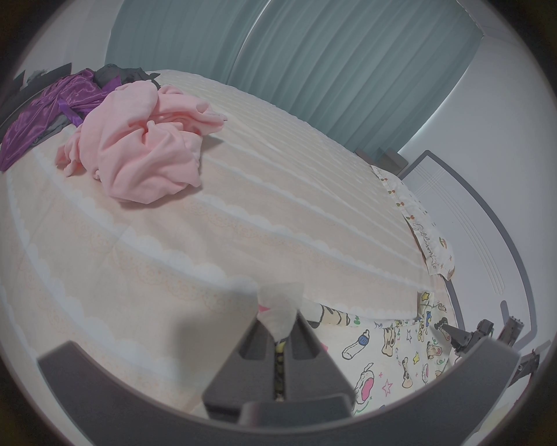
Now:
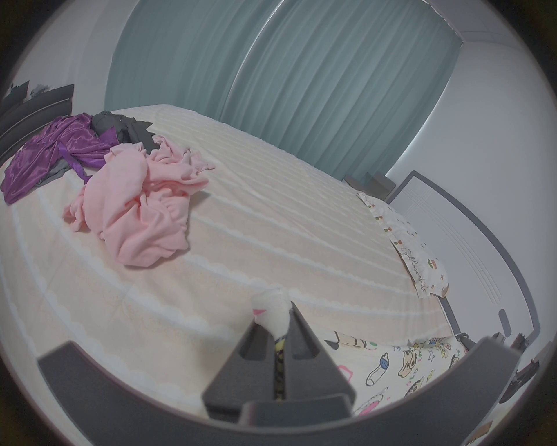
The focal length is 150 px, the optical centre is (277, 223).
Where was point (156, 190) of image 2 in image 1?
[166, 122]
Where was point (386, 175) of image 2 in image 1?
[399, 152]
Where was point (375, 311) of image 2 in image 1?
[396, 278]
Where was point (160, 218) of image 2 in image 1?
[170, 140]
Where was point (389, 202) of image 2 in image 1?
[401, 178]
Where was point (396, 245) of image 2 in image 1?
[408, 220]
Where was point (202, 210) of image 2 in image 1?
[216, 154]
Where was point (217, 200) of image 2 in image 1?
[232, 147]
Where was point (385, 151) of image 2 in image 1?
[399, 127]
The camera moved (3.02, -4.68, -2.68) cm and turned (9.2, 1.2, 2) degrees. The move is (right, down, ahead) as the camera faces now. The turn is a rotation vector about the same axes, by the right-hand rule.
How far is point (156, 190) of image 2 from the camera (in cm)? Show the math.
In image 1: (166, 122)
Lens distortion: too large to triangulate
Estimated depth: about 17.7 cm
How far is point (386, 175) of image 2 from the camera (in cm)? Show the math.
In image 1: (399, 152)
Lens distortion: too large to triangulate
Estimated depth: about 128.0 cm
